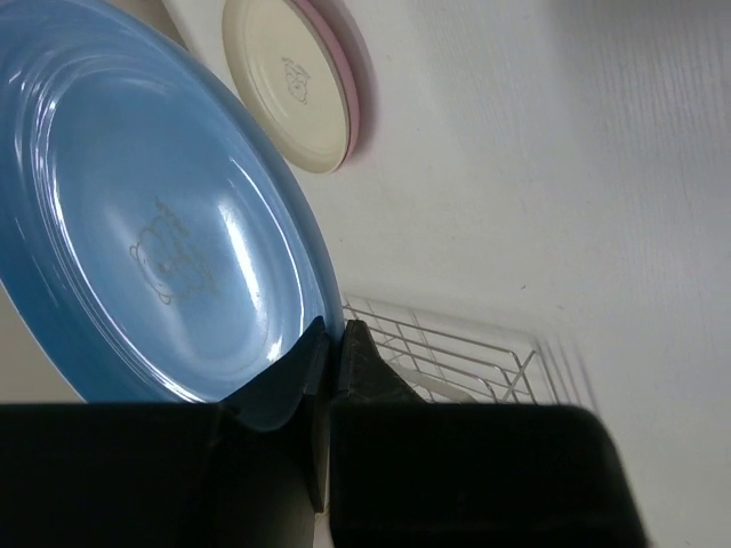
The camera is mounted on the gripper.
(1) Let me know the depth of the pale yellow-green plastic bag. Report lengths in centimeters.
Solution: not visible
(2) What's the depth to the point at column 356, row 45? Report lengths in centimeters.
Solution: 39.8
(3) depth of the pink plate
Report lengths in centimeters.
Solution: 41.8
